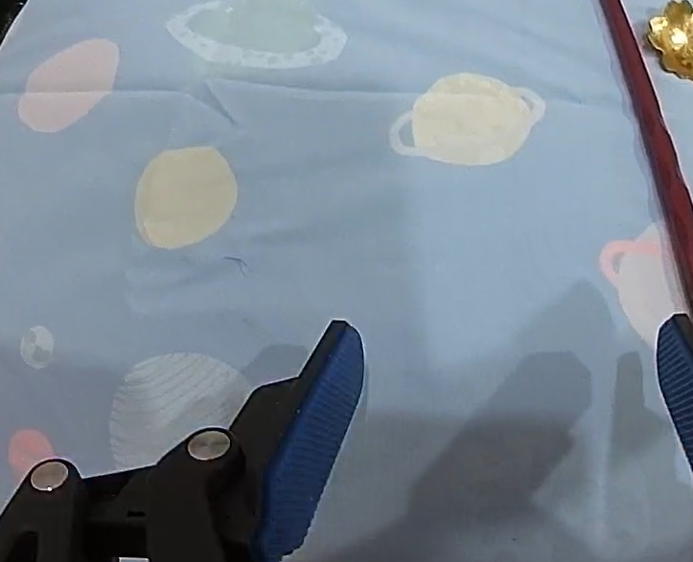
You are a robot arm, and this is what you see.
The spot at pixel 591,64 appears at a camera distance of 16.5 cm.
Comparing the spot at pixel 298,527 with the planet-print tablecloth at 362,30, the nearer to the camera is the spot at pixel 298,527.
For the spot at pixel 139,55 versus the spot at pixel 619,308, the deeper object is the spot at pixel 139,55.
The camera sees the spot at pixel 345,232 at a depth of 16.2 cm.
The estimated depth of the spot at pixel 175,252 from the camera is 17.0 cm.
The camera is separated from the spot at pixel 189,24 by 20.3 cm.
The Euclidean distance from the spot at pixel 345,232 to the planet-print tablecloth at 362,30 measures 7.4 cm.
